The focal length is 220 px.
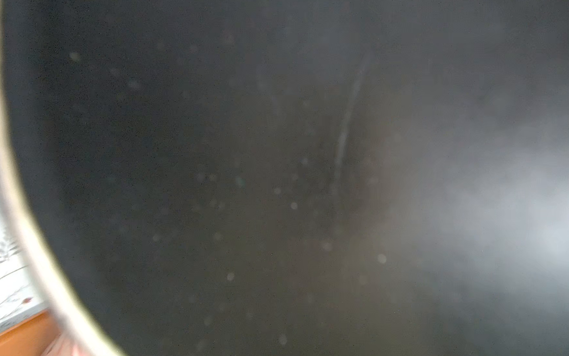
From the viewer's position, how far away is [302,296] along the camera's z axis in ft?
0.205

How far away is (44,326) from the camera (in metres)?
0.249

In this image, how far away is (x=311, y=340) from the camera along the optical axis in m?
0.059

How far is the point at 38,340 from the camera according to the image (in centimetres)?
24.0

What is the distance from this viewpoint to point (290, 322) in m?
0.059

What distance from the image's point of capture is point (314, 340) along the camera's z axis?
59 mm

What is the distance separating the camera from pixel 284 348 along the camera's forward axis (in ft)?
0.186

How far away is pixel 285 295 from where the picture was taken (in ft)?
0.201
